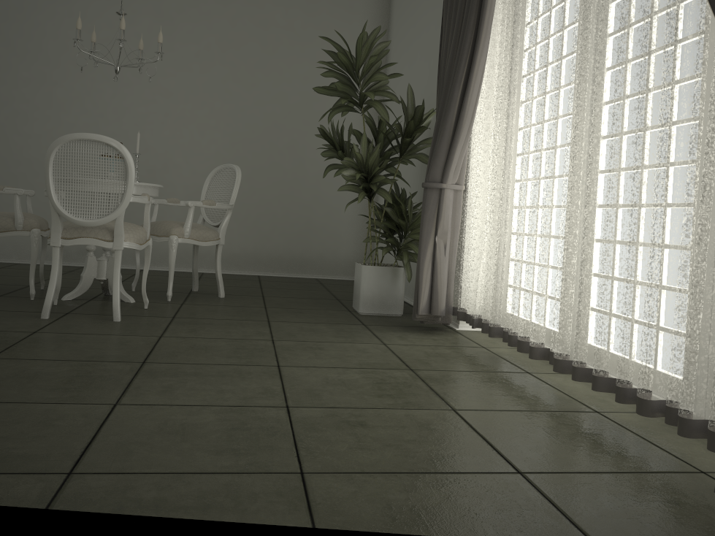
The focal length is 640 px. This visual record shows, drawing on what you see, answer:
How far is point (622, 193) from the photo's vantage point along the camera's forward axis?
7.90 ft

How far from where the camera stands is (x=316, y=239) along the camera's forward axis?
7112 mm

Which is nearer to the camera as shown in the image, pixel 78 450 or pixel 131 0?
pixel 78 450

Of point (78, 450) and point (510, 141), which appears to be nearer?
point (78, 450)

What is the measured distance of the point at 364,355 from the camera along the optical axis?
329cm

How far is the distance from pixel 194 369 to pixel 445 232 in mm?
1883

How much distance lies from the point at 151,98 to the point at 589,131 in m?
5.25

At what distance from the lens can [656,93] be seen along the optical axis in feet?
7.30

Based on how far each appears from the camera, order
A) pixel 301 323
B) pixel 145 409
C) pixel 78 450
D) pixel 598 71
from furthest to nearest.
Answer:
pixel 301 323, pixel 598 71, pixel 145 409, pixel 78 450

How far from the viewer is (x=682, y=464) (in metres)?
2.04

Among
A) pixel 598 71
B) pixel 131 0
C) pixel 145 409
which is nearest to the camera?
pixel 145 409

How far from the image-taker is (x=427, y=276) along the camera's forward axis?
4042 millimetres

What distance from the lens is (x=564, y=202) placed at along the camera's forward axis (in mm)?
2830

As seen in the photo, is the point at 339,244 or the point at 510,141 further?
the point at 339,244

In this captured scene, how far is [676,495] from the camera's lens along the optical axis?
180 centimetres

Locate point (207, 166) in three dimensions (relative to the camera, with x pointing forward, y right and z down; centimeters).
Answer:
(684, -160, -109)

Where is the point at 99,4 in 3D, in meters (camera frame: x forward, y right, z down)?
(6.50, -2.69, -2.74)

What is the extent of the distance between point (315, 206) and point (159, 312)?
10.3ft

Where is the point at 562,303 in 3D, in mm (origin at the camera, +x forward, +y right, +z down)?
(2729, 861, 147)

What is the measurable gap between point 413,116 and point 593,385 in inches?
94.6

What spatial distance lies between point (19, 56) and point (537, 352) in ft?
19.8

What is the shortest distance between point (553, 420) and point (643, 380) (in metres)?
0.37

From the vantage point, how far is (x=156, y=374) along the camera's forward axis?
267cm
